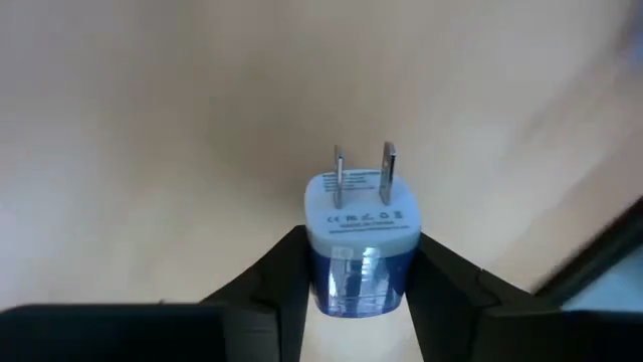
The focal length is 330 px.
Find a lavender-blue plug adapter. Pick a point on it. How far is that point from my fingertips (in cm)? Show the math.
Where the fingertips would meet: at (354, 241), depth ≈ 11.0 cm
Lavender-blue plug adapter: at (363, 236), depth ≈ 8.1 cm
Forward = object depth - fingertip depth = 8.1 - 11.0 = -2.9 cm
Right of the fingertips ≈ 0.0 cm
Down from the fingertips ≈ -0.6 cm
Distance = √(forward² + right² + down²) = √((-2.9)² + 0.0² + (-0.6)²) = 3.0 cm
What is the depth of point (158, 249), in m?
0.115
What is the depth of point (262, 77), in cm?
9.7
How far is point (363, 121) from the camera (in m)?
0.111
